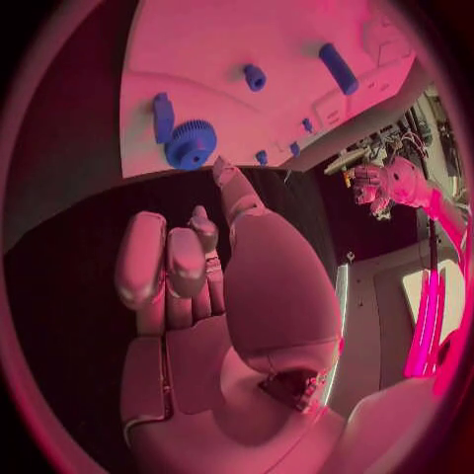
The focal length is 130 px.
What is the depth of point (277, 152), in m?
0.273
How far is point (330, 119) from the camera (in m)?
0.173
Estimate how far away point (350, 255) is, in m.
2.163
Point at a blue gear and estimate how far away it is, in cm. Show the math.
Pixel: (193, 142)
Edges: (173, 167), (207, 122)
Size in the image = √((207 − 173)² + (167 − 122)²) = 56 px
Physical size ≈ 5.4 cm
Distance = focal length × physical size / size in the image = 130 × 5.4 / 56 = 12.5 cm
